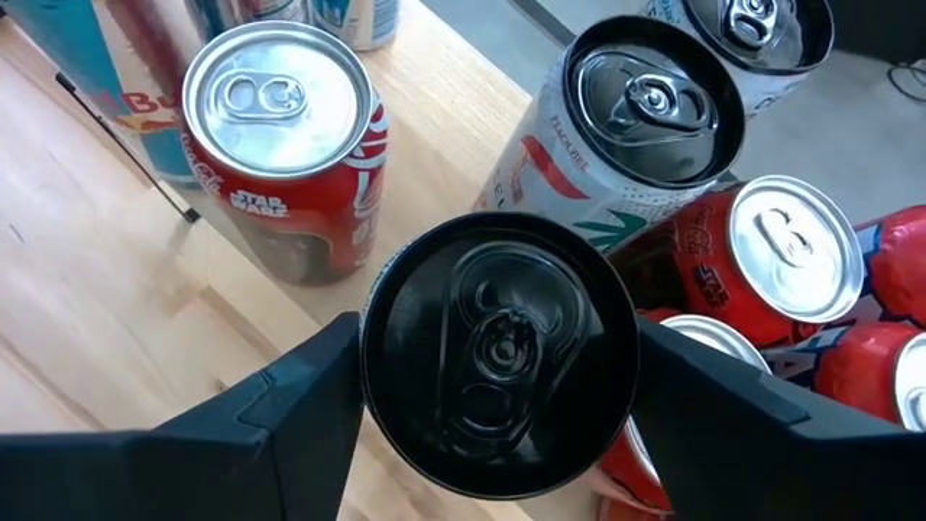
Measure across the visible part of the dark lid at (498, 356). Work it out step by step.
Real span: about 5.4 cm
Opposite edges: (362, 356), (637, 356)
Span in pixels = 637 - 362 = 275 px
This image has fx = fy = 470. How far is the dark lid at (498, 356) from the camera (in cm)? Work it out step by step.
Distance = focal length * real span / span in pixels = 470 * 5.4 / 275 = 9.2 cm
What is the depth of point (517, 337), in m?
0.092
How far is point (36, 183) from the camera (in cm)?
37.2
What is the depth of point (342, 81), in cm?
14.8
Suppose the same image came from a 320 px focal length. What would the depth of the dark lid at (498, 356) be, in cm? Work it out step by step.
Distance = focal length * real span / span in pixels = 320 * 5.4 / 275 = 6.3 cm
